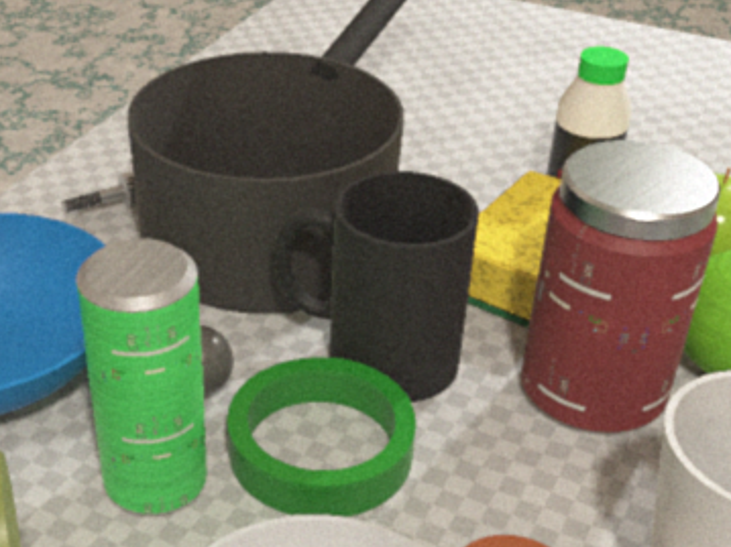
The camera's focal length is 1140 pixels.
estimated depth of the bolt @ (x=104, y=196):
0.763 metres
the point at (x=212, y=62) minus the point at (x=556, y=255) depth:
0.184 metres
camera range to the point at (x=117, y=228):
0.758 metres
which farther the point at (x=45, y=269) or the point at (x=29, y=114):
the point at (x=29, y=114)
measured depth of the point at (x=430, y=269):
0.579 metres
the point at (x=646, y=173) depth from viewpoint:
0.568 metres
